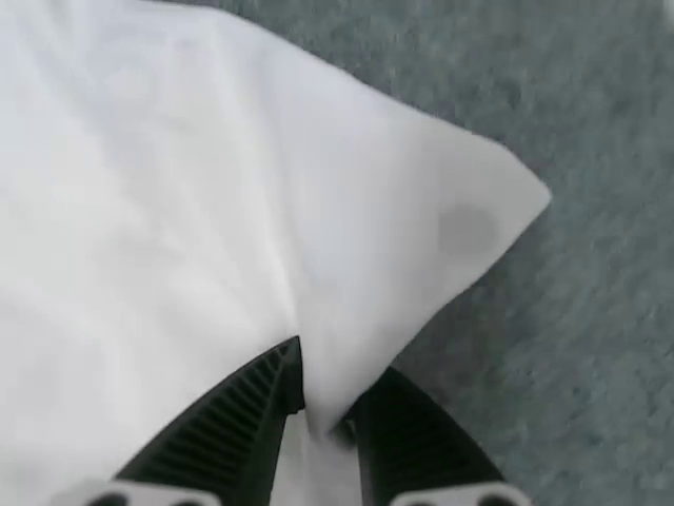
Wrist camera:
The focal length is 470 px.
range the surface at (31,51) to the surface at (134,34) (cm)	3.1
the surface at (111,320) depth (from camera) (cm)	14.1
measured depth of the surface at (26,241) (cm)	13.5
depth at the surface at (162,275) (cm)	14.2
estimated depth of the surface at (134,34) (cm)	13.8
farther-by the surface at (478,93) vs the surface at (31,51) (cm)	5.3
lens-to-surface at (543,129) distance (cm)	20.4
